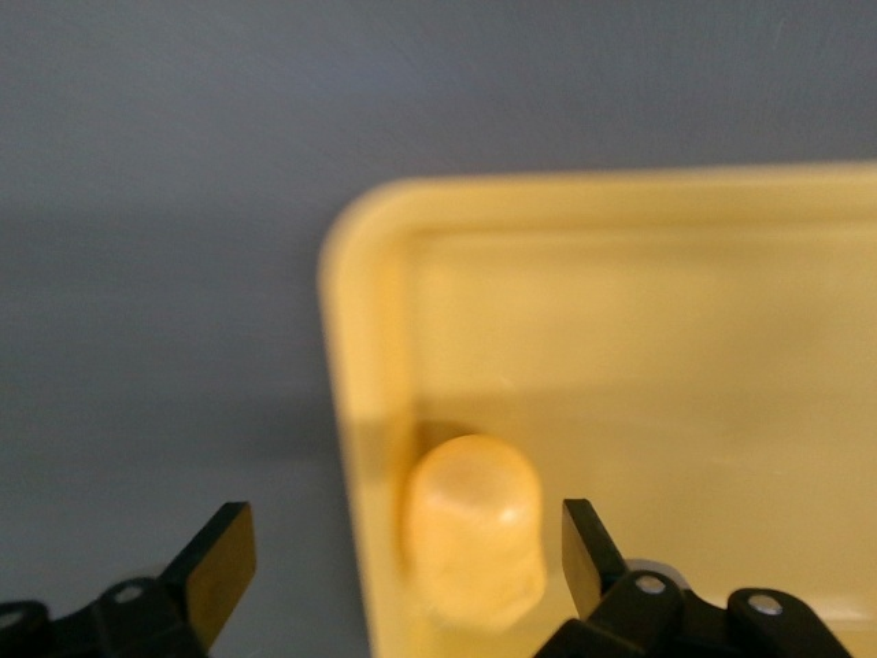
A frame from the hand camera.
Is the potato located at (473,527) at a distance of less than 6 cm from the tips of the gripper fingers?
A. Yes
B. No
A
